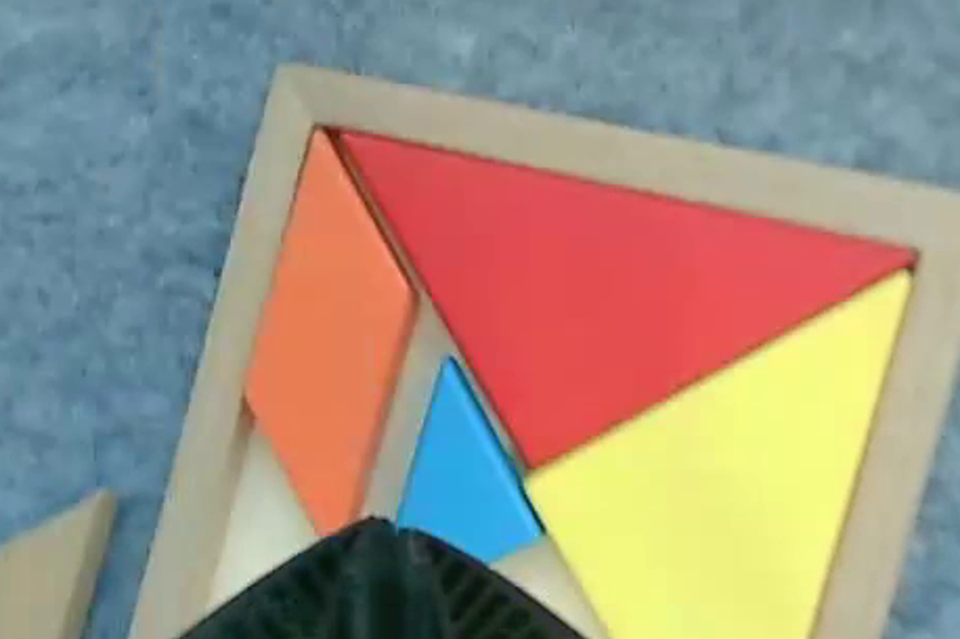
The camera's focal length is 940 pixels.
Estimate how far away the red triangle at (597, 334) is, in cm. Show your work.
Physical span: about 4.3 cm
Edges: (574, 447), (629, 189)
Span in the image = sqrt((629 - 574)^2 + (447 - 189)^2) = 264 px
Depth = focal length * physical span / span in the image = 940 * 4.3 / 264 = 15.3 cm
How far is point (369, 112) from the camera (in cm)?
16.2
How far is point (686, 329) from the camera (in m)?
0.15
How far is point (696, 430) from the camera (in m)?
0.15
